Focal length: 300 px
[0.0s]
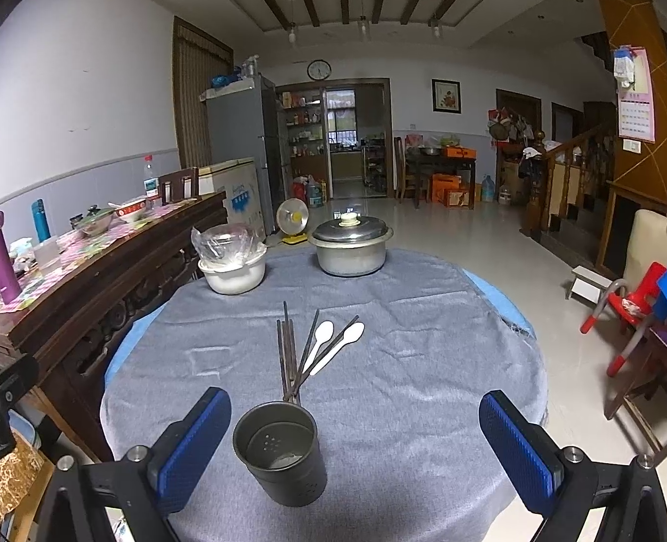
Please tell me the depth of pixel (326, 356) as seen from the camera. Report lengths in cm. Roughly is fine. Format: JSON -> {"value_cm": 49}
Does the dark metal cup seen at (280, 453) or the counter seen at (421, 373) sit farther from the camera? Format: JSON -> {"value": "counter"}
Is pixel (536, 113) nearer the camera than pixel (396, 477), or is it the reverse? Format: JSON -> {"value": "pixel (396, 477)"}
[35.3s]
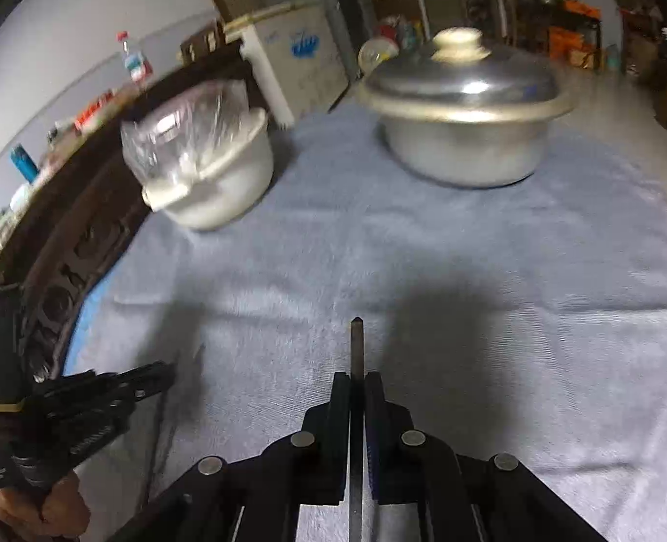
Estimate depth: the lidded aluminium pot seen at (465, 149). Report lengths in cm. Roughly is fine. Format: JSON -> {"value_cm": 22}
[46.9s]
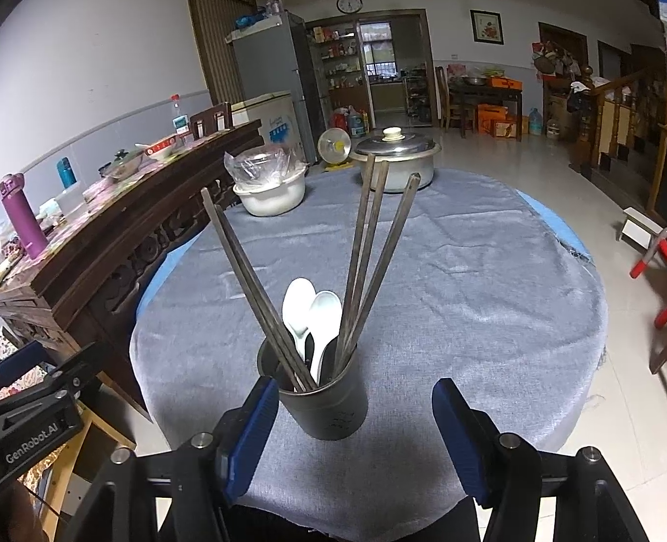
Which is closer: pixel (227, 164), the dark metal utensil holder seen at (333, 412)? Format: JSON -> {"value": "dark metal utensil holder seen at (333, 412)"}
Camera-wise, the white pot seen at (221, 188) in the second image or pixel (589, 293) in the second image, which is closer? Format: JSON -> {"value": "pixel (589, 293) in the second image"}
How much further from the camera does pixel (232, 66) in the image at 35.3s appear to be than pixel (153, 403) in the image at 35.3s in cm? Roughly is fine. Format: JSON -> {"value_cm": 37}
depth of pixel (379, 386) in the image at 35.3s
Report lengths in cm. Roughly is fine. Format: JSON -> {"value_cm": 11}
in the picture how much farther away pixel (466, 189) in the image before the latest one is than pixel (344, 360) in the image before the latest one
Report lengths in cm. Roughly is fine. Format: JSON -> {"value_cm": 7}
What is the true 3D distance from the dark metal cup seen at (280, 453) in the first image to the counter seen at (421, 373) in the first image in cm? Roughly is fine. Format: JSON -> {"value_cm": 25}
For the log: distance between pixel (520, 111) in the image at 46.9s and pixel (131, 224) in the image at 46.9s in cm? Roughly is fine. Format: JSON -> {"value_cm": 440}
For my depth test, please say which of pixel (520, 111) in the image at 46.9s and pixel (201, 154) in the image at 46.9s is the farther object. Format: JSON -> {"value": "pixel (520, 111) in the image at 46.9s"}
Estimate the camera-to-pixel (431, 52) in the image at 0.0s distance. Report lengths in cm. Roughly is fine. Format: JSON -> {"value_cm": 372}
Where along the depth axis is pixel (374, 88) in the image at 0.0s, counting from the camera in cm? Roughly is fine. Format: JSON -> {"value_cm": 432}
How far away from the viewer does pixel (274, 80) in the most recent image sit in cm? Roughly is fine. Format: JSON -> {"value_cm": 259}
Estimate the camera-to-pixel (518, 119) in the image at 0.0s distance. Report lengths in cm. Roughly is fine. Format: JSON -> {"value_cm": 402}
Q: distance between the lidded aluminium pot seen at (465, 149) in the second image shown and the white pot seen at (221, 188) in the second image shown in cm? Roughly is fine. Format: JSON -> {"value_cm": 24}
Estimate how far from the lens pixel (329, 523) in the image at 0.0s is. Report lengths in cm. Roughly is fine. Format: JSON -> {"value_cm": 23}
